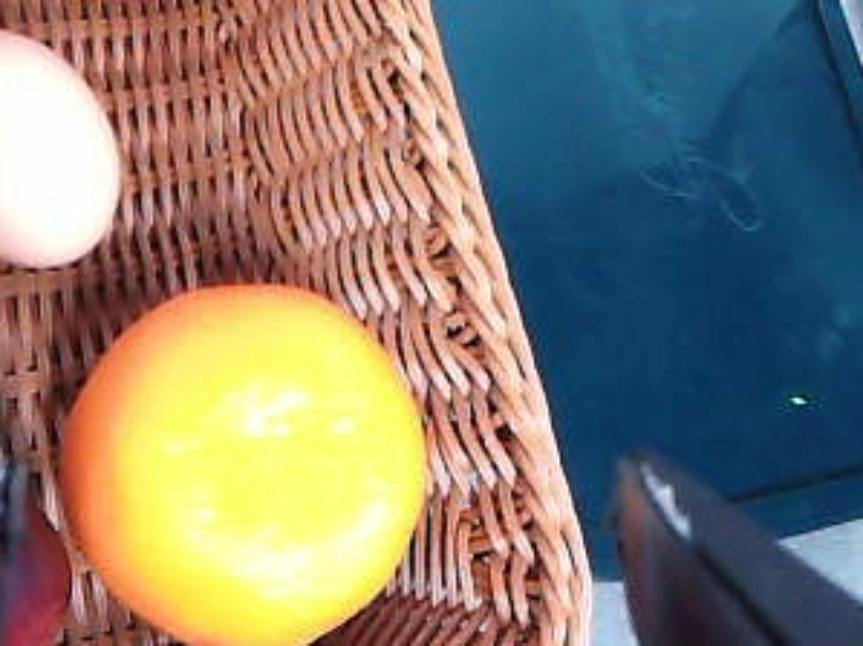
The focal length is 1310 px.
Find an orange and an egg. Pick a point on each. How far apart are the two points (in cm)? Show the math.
Orange: pixel (246, 465), depth ≈ 26.1 cm
Egg: pixel (15, 154), depth ≈ 28.5 cm
Difference across the image ≈ 8.1 cm
Depth difference = 28.5 - 26.1 = 2.4 cm
Total distance = sqrt(difference across the image^2 + depth difference^2) = sqrt(8.1^2 + 2.4^2) = 8.4 cm
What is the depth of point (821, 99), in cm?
43.8
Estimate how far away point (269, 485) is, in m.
0.261
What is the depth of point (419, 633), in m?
0.298
